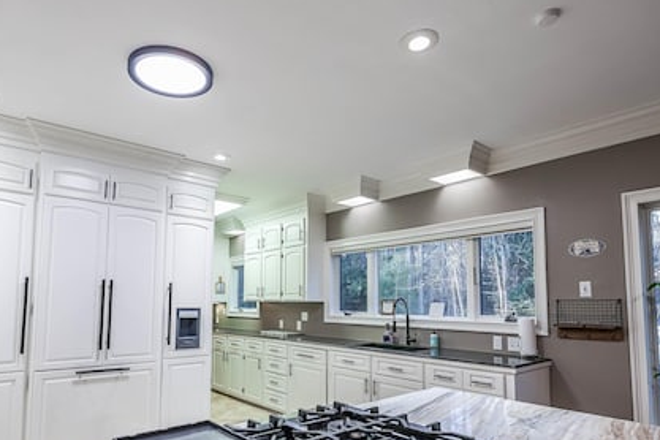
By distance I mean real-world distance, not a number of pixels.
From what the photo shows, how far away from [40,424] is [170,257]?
1.51 m

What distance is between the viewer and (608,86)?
2.70 metres

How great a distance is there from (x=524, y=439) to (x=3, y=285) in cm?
312

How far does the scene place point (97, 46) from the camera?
6.99 feet

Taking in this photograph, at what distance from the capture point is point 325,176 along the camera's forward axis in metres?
4.37

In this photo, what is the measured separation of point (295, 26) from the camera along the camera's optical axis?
2056mm

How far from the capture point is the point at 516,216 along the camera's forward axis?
3559mm

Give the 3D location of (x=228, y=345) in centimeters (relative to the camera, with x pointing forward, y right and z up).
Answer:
(553, -139, -172)

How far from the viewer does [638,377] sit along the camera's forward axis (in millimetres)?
2801

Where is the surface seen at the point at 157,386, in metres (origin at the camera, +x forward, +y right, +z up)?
(3.21, -1.40, -1.35)

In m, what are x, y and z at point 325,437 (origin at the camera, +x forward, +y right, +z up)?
(1.11, -0.02, -0.60)

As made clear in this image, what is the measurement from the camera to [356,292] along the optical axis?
4866mm

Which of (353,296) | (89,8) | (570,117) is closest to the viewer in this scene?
(89,8)

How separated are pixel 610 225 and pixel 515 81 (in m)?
1.28

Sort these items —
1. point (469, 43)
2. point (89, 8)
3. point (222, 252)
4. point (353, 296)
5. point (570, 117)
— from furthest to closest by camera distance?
point (222, 252) > point (353, 296) > point (570, 117) > point (469, 43) > point (89, 8)

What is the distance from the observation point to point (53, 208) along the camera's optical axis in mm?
2939

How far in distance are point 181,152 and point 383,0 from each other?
2221 millimetres

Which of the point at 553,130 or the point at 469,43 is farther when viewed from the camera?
the point at 553,130

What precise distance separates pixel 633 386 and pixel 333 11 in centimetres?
289

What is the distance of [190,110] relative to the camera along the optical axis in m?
2.83

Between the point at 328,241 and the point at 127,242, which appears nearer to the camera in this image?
the point at 127,242

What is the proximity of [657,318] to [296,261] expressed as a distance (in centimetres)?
327

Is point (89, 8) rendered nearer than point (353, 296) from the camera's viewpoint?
Yes
